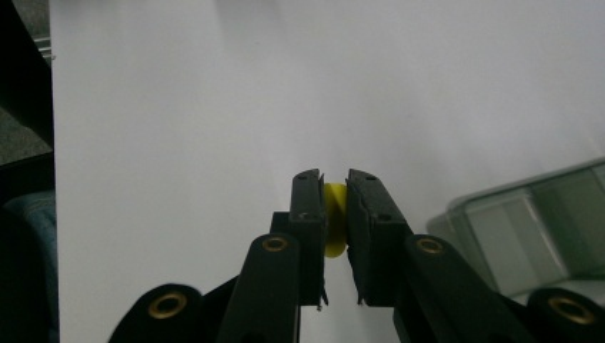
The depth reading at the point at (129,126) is 18.1 centimetres.
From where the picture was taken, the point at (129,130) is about 18.0 centimetres away.
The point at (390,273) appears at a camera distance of 6.9 centimetres.
